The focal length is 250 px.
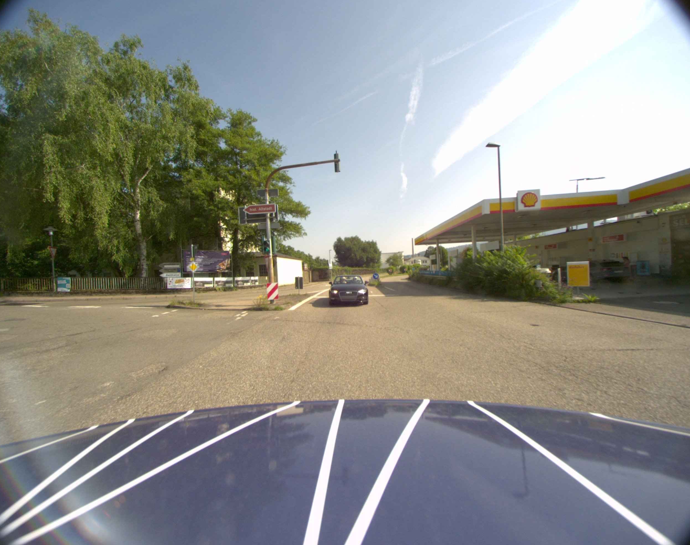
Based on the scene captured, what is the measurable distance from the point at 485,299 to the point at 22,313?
2095cm

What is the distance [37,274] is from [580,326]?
3405 centimetres

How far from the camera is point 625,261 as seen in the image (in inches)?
641

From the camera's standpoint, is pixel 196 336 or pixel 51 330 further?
pixel 51 330

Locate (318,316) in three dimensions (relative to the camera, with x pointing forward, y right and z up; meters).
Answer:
(9.49, -1.00, -1.67)

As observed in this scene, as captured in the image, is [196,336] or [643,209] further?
[643,209]

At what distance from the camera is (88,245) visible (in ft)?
51.9

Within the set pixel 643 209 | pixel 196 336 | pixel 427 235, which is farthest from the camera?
pixel 427 235

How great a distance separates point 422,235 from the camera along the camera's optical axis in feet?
95.8

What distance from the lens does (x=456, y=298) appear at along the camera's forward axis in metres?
14.7

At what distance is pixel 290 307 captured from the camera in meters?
11.2

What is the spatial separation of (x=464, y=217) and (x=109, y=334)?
19.3 m

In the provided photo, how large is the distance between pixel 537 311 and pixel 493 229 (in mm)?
14334

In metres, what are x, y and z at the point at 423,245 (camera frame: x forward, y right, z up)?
(33.48, 10.37, 3.58)

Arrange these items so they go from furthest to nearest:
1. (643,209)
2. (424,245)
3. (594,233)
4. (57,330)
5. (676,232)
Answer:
1. (424,245)
2. (594,233)
3. (643,209)
4. (676,232)
5. (57,330)

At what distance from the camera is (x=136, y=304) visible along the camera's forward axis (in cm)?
1308

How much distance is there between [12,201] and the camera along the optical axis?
1389cm

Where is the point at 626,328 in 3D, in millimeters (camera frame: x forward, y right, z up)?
(6745, 7459, -1485)

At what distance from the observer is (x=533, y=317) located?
8.52 meters

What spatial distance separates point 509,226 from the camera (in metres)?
19.5

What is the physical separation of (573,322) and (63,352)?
522 inches

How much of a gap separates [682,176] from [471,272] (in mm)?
9576

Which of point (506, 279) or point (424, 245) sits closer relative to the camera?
point (506, 279)
